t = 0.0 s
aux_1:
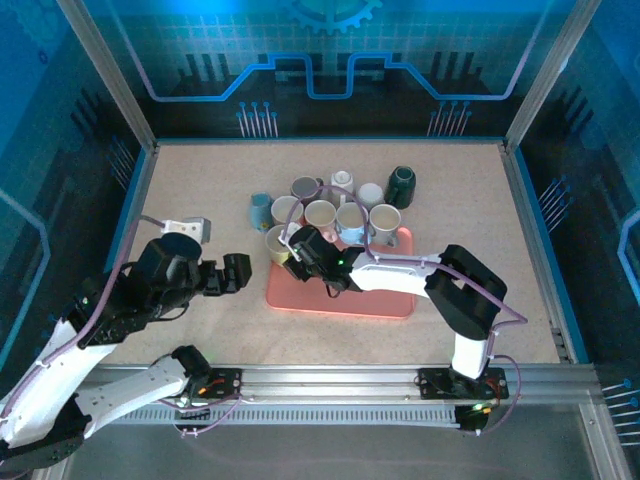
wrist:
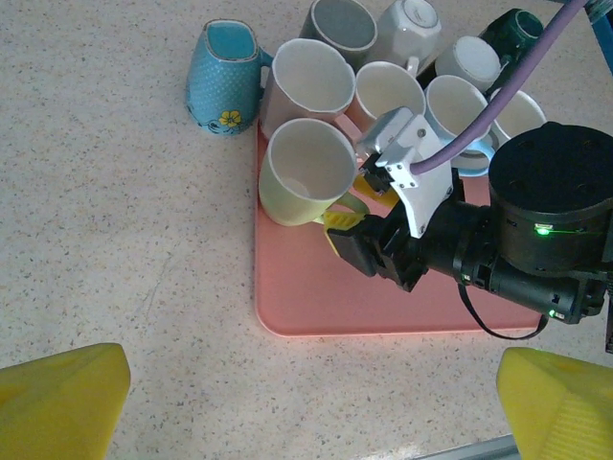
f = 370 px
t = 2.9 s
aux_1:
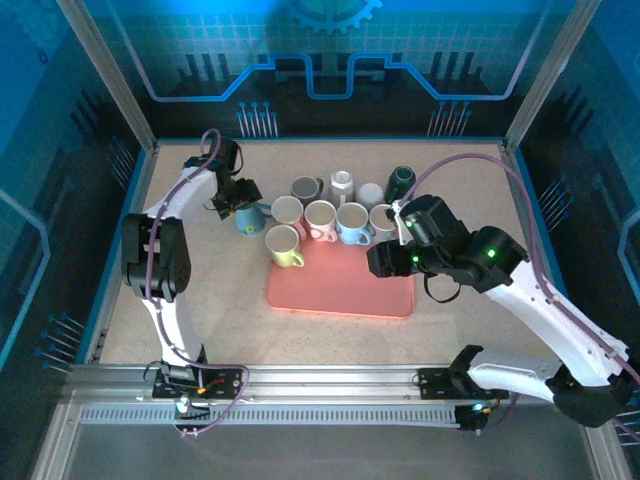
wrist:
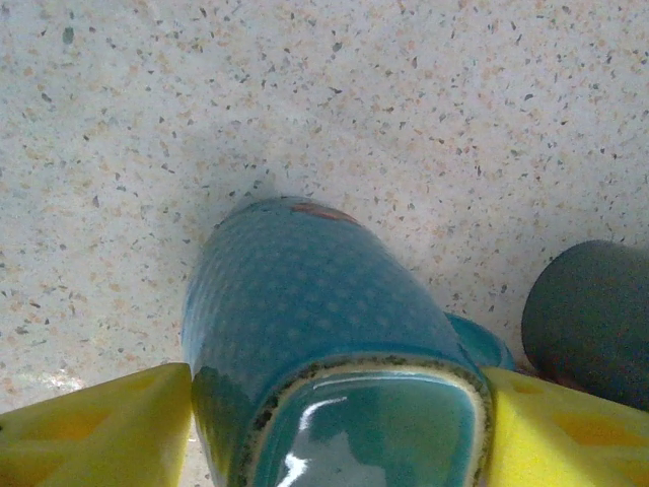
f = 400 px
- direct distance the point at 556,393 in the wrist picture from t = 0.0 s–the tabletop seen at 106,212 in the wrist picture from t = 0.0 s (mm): 388
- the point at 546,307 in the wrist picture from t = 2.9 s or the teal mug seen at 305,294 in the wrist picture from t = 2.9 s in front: teal mug seen at 305,294 in the wrist picture from t = 2.9 s
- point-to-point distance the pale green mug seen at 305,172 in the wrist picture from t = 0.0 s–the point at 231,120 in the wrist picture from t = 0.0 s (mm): 113
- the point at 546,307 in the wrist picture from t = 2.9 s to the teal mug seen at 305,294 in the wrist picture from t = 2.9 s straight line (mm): 156
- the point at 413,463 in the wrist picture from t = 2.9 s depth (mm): 78
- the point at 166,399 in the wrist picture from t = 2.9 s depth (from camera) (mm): 80
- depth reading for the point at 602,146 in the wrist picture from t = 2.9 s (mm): 194
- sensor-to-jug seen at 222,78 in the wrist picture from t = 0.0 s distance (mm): 351
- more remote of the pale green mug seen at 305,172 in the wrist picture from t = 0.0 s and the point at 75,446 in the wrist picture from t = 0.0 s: pale green mug seen at 305,172 in the wrist picture from t = 0.0 s
